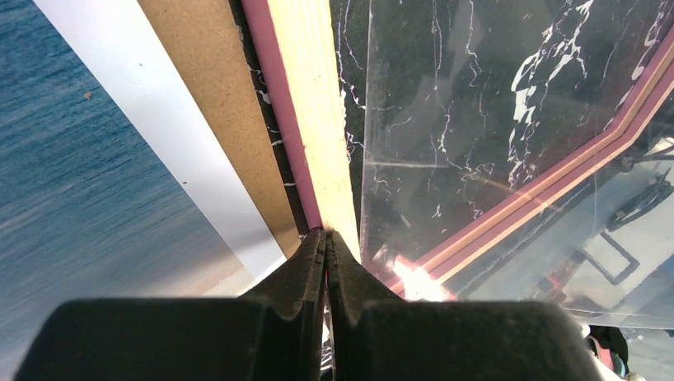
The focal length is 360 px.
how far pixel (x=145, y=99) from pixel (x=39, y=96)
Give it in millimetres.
21 millimeters

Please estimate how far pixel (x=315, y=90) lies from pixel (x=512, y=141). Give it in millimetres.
185 millimeters

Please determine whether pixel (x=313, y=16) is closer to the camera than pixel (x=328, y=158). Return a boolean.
true

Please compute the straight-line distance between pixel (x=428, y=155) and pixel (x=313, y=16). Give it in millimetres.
117 millimeters

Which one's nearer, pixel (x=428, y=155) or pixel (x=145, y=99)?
pixel (x=145, y=99)

